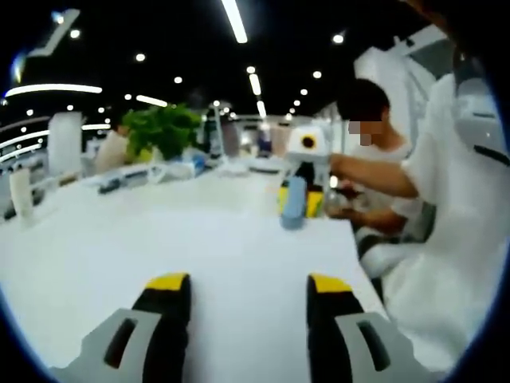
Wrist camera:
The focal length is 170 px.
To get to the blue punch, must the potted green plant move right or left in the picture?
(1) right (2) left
(1)
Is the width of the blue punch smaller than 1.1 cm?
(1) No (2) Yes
(1)
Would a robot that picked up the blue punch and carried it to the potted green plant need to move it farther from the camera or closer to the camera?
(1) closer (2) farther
(2)
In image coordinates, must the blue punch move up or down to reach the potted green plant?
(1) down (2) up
(2)
